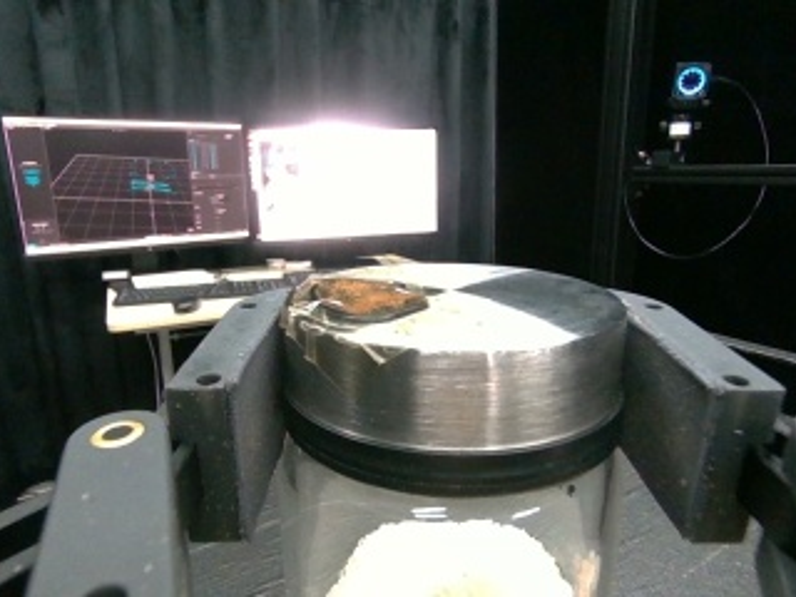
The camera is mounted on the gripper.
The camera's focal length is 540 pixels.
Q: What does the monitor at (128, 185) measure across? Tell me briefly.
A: The monitor at (128, 185) has a width of 389 mm.
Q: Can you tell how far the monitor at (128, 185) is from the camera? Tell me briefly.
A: The monitor at (128, 185) lies at roughly 1647 mm from the camera.
